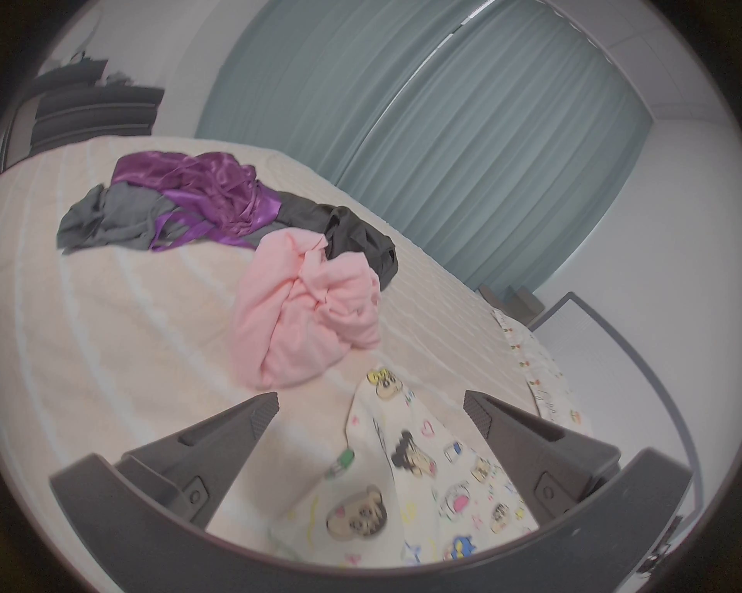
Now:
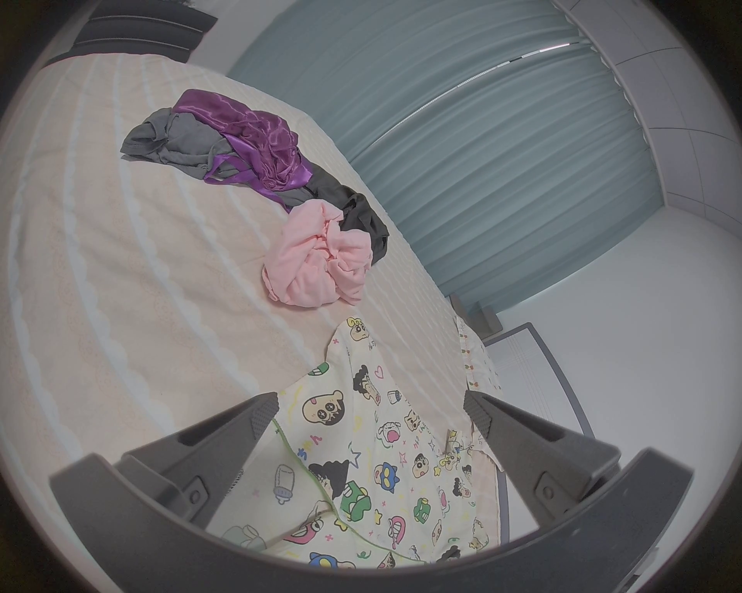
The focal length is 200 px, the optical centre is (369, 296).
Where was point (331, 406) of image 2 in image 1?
[367, 512]
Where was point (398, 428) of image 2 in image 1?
[466, 488]
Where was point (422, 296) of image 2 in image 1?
[452, 301]
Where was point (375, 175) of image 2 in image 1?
[366, 187]
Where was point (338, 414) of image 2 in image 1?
[379, 520]
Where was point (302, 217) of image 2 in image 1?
[259, 260]
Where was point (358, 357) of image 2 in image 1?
[394, 423]
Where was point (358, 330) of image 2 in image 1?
[386, 385]
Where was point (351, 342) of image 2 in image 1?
[380, 406]
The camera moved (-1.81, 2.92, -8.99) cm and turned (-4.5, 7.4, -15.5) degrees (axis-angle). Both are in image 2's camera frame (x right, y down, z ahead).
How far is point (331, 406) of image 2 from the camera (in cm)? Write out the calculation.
Same point in image 1: (367, 512)
Lens distortion: too large to triangulate
Estimated depth ~ 20.8 cm
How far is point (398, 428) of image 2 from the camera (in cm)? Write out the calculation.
Same point in image 1: (466, 488)
Lens distortion: too large to triangulate
Estimated depth ~ 29.0 cm
